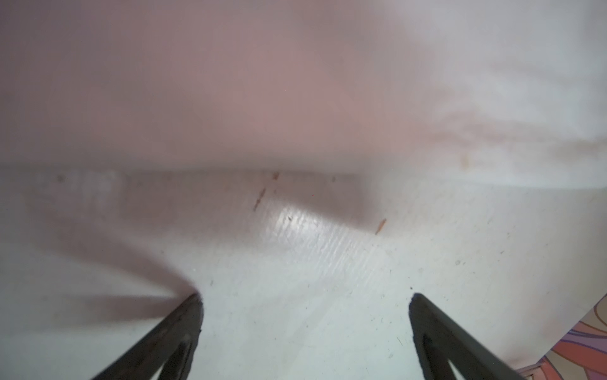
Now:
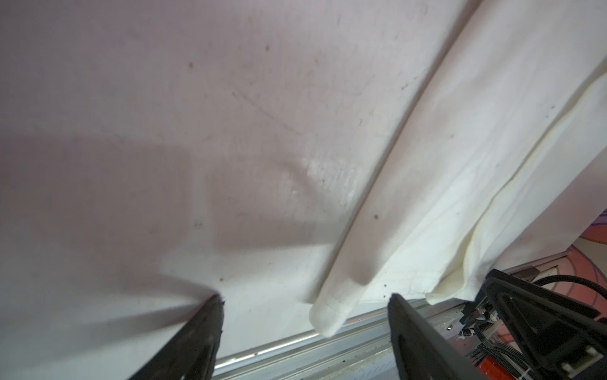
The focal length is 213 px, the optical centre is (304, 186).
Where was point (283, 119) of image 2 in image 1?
[309, 344]
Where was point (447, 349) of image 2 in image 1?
on the gripper
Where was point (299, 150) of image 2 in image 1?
[314, 352]
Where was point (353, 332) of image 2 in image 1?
out of view
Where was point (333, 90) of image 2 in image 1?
[335, 331]
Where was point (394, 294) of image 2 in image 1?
on the gripper
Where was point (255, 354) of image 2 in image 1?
out of view
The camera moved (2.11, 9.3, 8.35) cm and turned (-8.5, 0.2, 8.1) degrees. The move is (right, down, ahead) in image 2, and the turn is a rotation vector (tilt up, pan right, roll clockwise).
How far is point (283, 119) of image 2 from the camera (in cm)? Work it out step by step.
In image 1: (309, 344)
Lens distortion: small, but non-square pixels can throw off triangulation
Depth ≈ 6.8 cm
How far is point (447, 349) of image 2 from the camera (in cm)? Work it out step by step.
In image 1: it moves with the camera, so can't triangulate
Depth ≈ 6.5 cm
